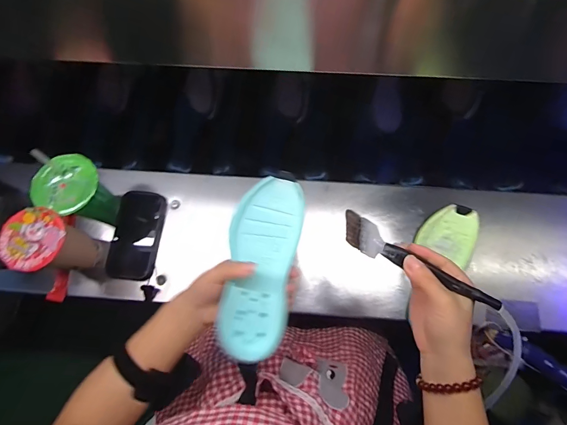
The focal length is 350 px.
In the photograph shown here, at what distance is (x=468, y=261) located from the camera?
23.62 inches

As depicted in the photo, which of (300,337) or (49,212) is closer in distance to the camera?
(49,212)

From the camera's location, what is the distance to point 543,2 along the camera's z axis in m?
0.56

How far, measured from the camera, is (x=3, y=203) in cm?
61.6

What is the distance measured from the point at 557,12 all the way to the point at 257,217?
1.995 feet

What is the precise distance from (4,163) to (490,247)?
975 millimetres

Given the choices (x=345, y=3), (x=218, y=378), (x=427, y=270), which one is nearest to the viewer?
(x=427, y=270)

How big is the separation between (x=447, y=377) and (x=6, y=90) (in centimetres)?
99.4

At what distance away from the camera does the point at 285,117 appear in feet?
2.37

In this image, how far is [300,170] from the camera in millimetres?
730

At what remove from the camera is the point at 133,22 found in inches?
21.73

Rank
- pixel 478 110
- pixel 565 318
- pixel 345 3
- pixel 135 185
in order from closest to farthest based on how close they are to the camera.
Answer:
1. pixel 345 3
2. pixel 565 318
3. pixel 478 110
4. pixel 135 185

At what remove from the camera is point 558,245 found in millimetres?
593

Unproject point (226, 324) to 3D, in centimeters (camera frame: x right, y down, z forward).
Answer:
(-6.3, 12.5, 38.7)

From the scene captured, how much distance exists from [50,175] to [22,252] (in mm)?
119

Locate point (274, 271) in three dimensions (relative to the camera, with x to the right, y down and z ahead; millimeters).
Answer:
(-11, 68, 404)

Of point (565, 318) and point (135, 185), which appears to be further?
point (135, 185)

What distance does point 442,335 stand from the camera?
33.8cm

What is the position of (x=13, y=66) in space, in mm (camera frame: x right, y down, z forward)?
(-586, -318, 754)

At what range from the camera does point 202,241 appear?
63.6 cm

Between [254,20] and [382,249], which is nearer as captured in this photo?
[382,249]

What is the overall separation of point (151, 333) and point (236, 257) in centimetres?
13.1

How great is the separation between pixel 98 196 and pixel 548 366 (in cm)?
69.9
